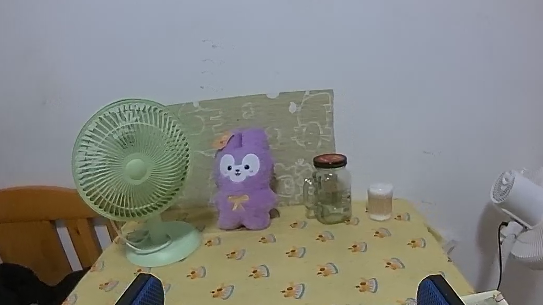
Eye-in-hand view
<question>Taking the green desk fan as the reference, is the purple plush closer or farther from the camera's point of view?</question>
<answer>farther</answer>
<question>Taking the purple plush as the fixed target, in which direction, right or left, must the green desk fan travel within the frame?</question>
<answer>right</answer>
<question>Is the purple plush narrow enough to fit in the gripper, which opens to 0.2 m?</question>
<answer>yes</answer>
